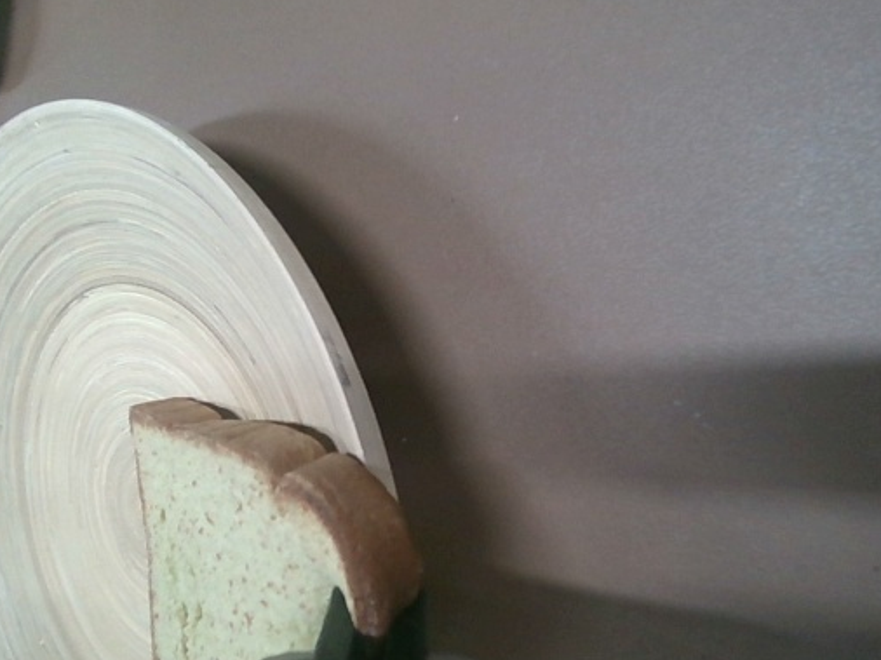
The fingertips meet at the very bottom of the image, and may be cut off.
* **end effector advance needed to reach the bread near (262, 523):** 13mm
* **fingertip line-up move for the bread near (262, 523):** left 32mm and up 24mm
